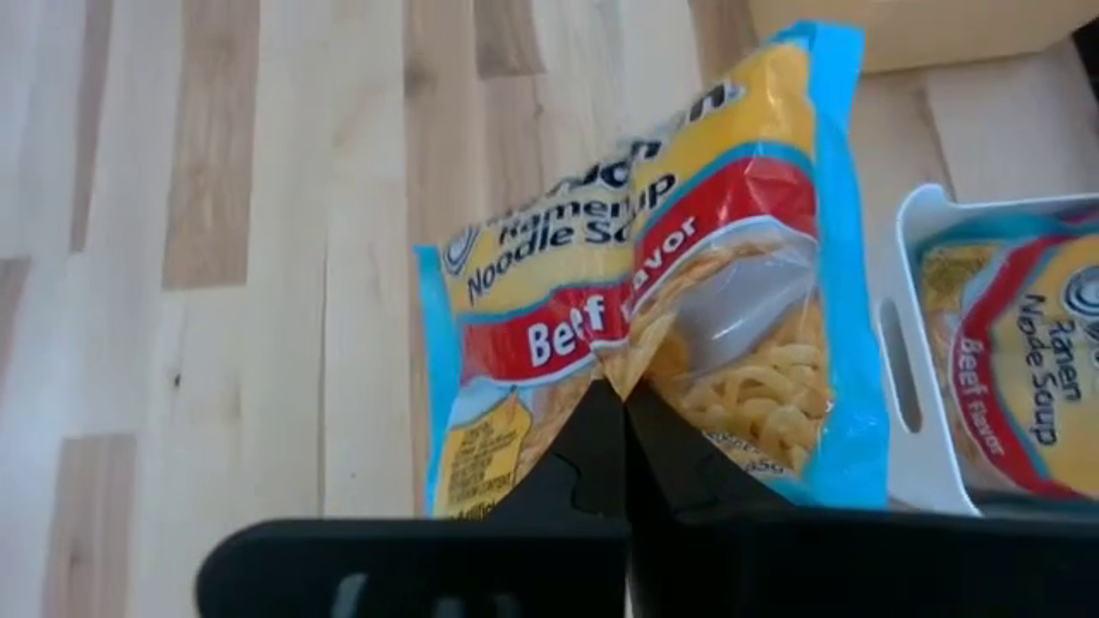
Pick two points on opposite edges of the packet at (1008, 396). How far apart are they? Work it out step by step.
Physical size: about 12.3 cm
Opposite edges: (1008, 217), (1008, 496)
Size in pixels = 496 - 217 = 279 px
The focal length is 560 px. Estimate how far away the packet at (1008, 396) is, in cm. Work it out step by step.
Depth = focal length * physical size / size in pixels = 560 * 12.3 / 279 = 24.7 cm
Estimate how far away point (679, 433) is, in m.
0.08
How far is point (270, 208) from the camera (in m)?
0.31
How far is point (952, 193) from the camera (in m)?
0.31
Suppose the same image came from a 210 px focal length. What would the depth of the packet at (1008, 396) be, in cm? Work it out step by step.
Depth = focal length * physical size / size in pixels = 210 * 12.3 / 279 = 9.3 cm
